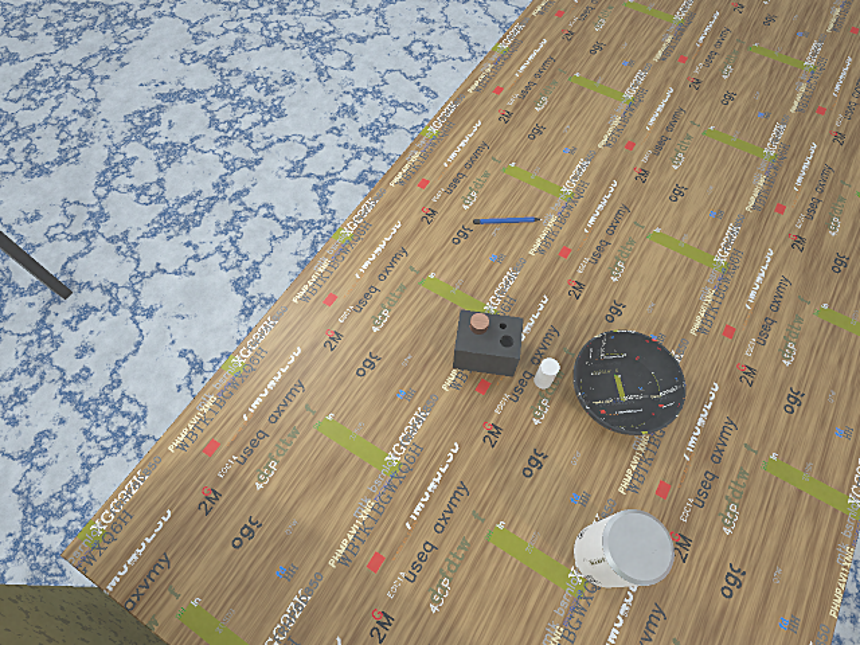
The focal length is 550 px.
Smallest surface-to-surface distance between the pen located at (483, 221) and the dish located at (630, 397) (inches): 8.4
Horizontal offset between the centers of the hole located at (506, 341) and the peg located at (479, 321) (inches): 1.5
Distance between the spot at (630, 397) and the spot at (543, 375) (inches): 4.8
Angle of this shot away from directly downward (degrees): 27
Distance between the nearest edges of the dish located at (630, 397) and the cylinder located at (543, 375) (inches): 0.8
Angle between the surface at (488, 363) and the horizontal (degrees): 90
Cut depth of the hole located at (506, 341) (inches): 0.4
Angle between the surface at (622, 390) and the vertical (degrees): 90
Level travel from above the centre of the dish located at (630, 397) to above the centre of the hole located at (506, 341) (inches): 6.1
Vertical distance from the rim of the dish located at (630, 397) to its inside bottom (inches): 1.4
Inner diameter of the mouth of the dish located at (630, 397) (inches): 5.1
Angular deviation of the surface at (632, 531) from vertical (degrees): 90
